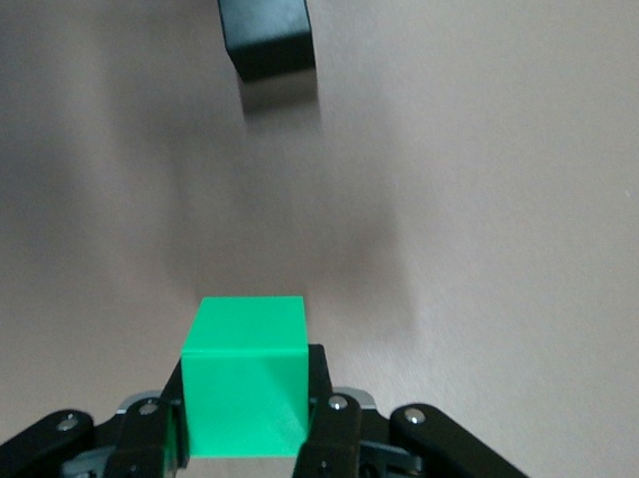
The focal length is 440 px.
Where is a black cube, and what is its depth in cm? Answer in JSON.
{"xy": [271, 24], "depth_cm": 16.5}
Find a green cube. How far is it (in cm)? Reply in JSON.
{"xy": [246, 360], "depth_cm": 11.8}
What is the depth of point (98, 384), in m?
0.204
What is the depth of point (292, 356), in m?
0.118
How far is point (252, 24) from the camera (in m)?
0.166
